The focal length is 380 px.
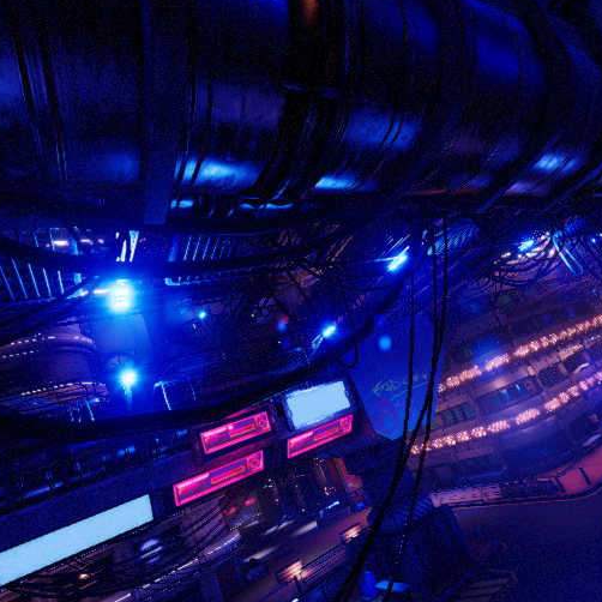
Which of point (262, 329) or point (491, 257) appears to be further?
point (262, 329)

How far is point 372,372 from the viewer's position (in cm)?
1994

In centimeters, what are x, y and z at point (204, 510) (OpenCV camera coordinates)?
(-824, 1813, 3227)

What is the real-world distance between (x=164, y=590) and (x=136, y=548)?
3852 millimetres

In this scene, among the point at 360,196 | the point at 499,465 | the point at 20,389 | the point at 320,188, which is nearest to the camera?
the point at 320,188

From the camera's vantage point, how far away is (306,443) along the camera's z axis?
1758 cm

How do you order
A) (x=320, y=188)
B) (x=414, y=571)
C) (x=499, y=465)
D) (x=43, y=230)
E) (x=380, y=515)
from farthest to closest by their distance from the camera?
(x=43, y=230) > (x=499, y=465) > (x=414, y=571) > (x=320, y=188) > (x=380, y=515)

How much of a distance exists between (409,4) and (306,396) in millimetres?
16205

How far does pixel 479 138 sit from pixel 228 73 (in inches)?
92.0

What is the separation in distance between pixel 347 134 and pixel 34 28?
174 cm

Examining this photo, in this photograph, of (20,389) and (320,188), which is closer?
(320,188)

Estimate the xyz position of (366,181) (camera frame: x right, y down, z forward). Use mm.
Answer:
(570, -1003, 3341)

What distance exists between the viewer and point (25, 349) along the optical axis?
35100 millimetres

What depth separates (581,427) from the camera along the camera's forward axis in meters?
30.3

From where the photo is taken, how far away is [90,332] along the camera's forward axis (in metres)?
46.5

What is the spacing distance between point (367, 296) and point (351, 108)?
28.4 metres

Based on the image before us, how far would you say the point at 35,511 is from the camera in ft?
40.7

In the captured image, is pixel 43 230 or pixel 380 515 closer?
pixel 380 515

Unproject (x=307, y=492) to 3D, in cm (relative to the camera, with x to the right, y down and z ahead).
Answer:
(103, 2701, 5188)

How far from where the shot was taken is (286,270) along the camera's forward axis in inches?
353

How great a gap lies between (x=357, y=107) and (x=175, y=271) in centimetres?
170

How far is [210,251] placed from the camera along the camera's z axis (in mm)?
25751

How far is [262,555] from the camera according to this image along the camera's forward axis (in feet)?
135
